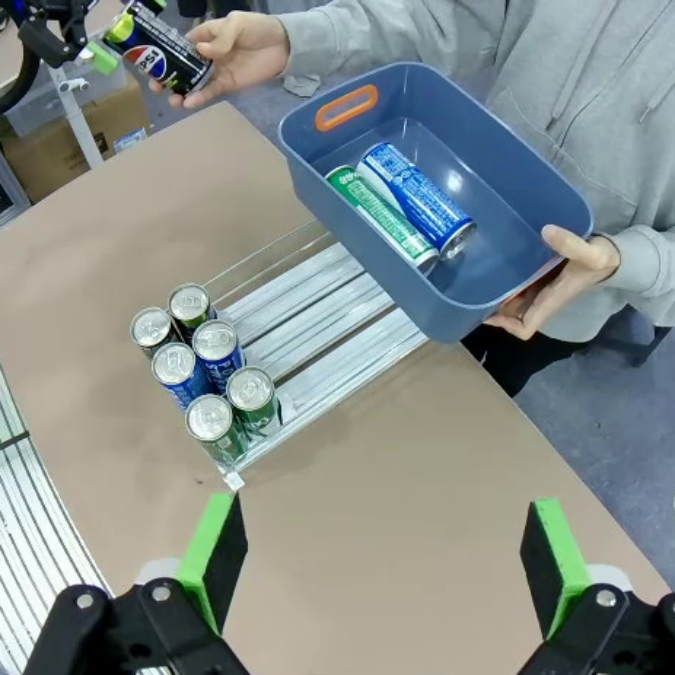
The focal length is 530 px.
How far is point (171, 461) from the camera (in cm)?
65.5
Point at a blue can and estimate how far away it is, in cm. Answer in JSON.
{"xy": [180, 372], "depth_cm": 55.6}
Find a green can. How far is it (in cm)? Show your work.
Pixel: (251, 389)
Opposite edges: (234, 411), (275, 391)
Size in pixels = √((275 - 234)² + (411 - 391)²) = 46 px
Real size ≈ 4.9 cm
Distance = focal length · real size / size in pixels = 530 · 4.9 / 46 = 56.5 cm
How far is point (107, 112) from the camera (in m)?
1.666
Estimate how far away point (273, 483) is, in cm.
65.5
